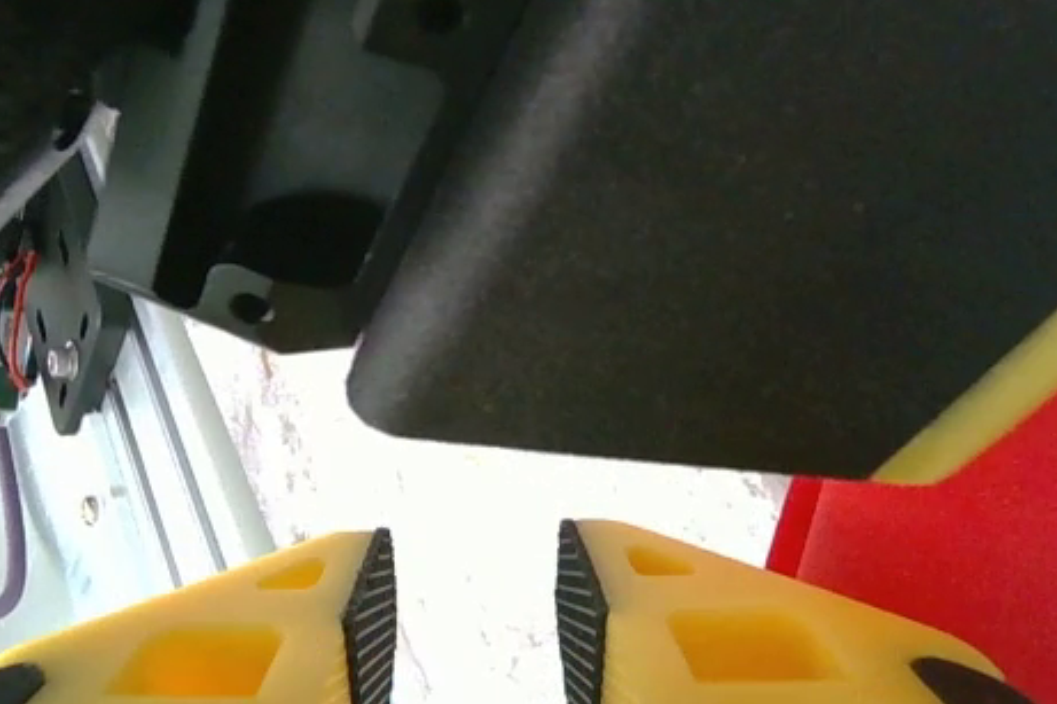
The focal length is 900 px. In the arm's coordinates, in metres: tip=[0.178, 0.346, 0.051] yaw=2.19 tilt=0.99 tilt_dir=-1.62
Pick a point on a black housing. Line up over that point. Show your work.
Black housing: pixel (831, 19)
Spot straight below the gripper: (701, 511)
Offset right in the picture ~ 0.055 m
Offset up in the picture ~ 0.039 m
Picture right, in the arm's axes = (cos(yaw), sin(yaw)) = (cos(2.19), sin(2.19)) = (-0.580, 0.814)
Picture up, in the arm's axes = (-sin(yaw), cos(yaw)) = (-0.814, -0.580)
Move = offset right * picture right + offset up * picture up = 0.055 * (-0.580, 0.814) + 0.039 * (-0.814, -0.580) = (-0.064, 0.022) m
New position = tip + move = (0.178, 0.346) + (-0.064, 0.022) = (0.114, 0.368) m
Length of the move = sqrt((-0.064)**2 + 0.022**2) = 0.068 m
Lined up before moving (within 0.02 m)? 0.068 >= 0.02, so no
